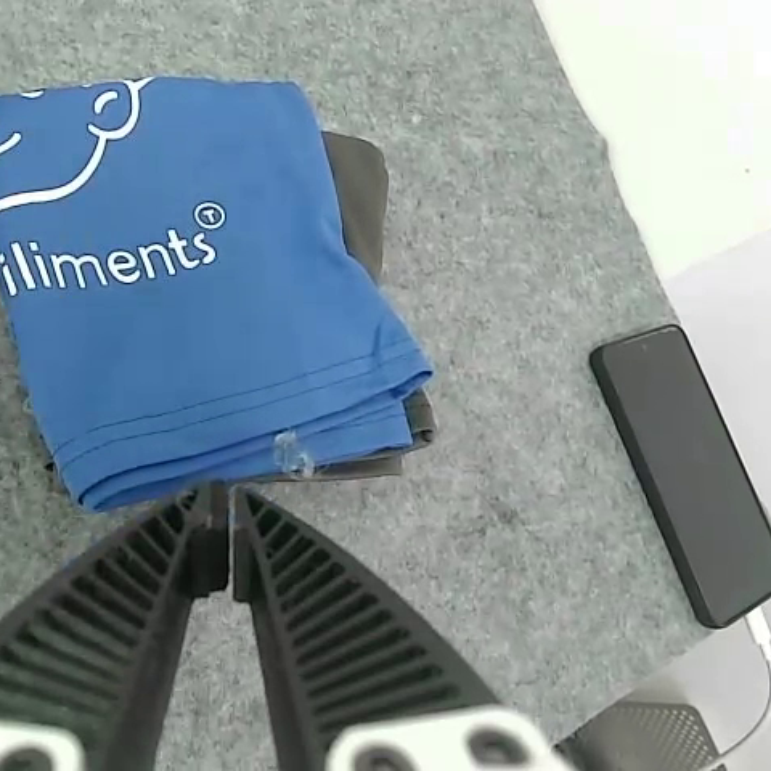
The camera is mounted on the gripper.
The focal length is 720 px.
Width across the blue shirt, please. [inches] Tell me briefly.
The physical width of the blue shirt comes out to 5 inches.
